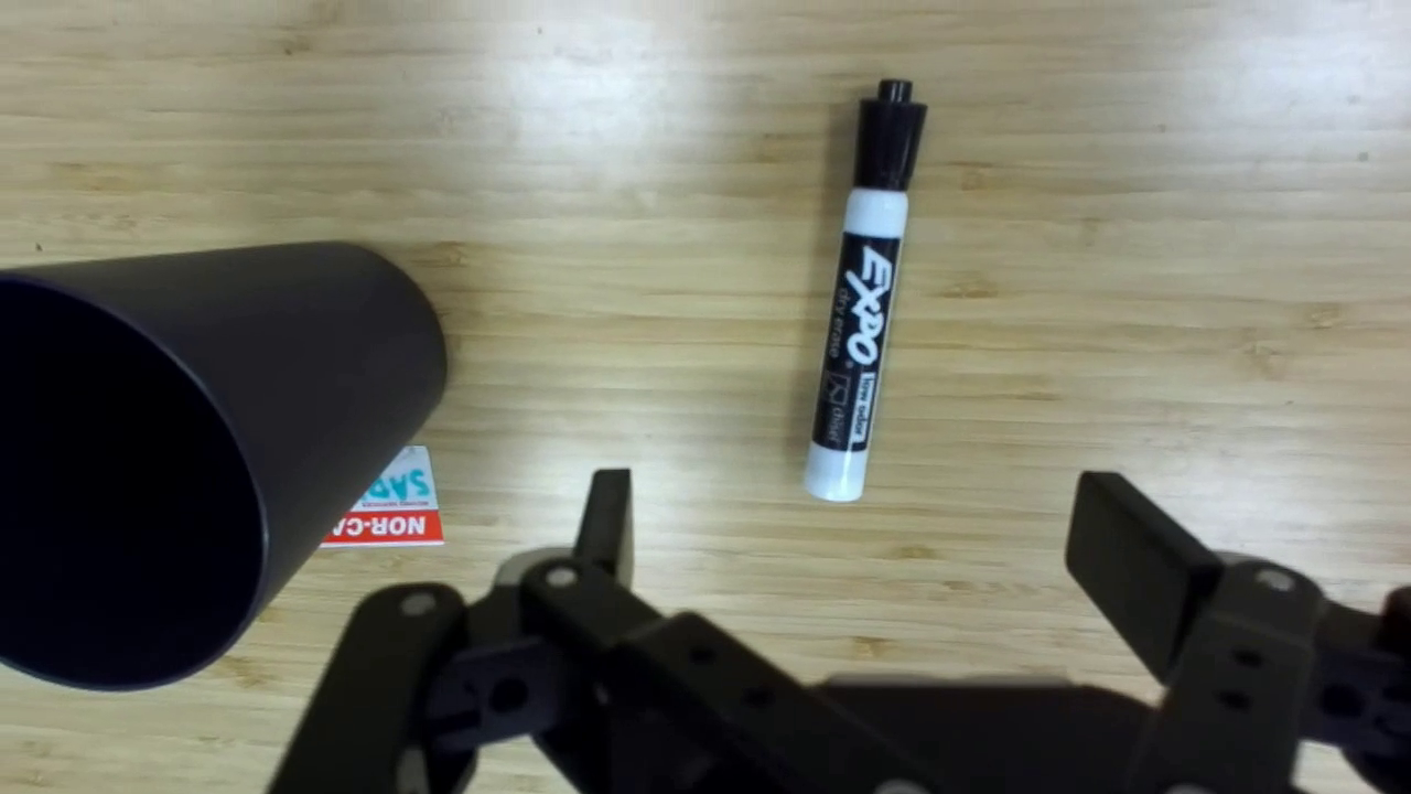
Does the black marker fit in 40 mm of space side to side?
Yes.
length the black marker please
Roughly 124 mm.
Give me the range from the camera to the black marker.
Roughly 234 mm.
